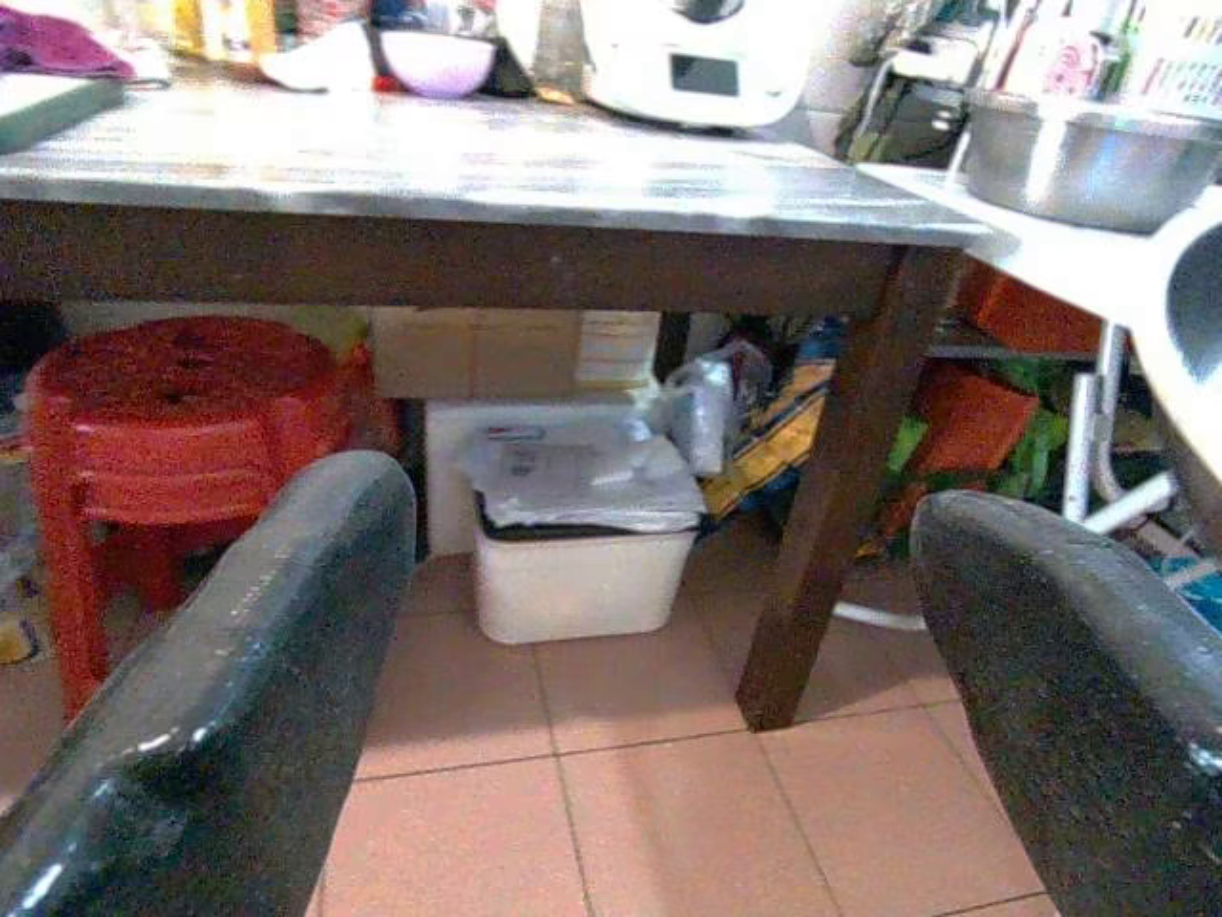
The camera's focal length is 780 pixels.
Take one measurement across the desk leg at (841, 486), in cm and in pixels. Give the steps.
Physical span ≈ 8.2 cm
Edge pixels: (805, 473), (875, 498)
Span in pixels = √((875 - 805)² + (498 - 473)²) = 74 px
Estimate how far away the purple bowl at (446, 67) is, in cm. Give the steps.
Physical span ≈ 12.3 cm
Edge pixels: (387, 60), (487, 72)
Span in pixels = √((487 - 387)² + (72 - 60)²) = 101 px
Depth = focal length × physical span / span in pixels = 780 × 12.3 / 101 = 95.0 cm
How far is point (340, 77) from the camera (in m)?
0.957
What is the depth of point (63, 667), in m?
0.862
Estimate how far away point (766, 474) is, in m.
1.186
